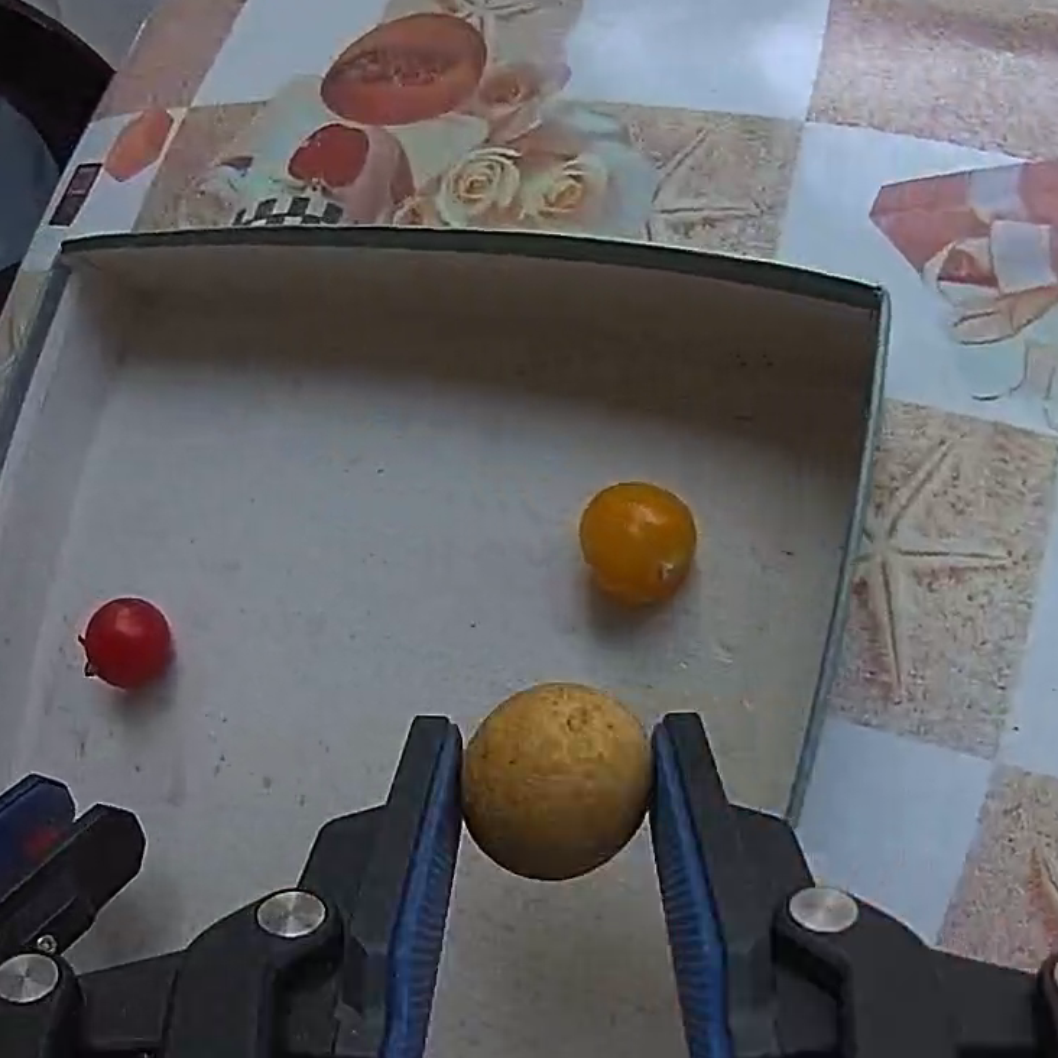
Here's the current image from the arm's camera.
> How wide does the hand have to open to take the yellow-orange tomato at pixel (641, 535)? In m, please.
0.021 meters
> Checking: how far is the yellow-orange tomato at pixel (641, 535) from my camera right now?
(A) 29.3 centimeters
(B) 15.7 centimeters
B
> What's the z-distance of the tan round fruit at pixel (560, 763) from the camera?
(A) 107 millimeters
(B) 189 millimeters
A
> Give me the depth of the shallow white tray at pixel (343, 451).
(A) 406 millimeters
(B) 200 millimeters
B
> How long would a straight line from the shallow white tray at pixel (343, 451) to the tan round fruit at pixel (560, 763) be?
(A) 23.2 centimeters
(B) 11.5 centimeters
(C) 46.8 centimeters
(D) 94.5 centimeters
B
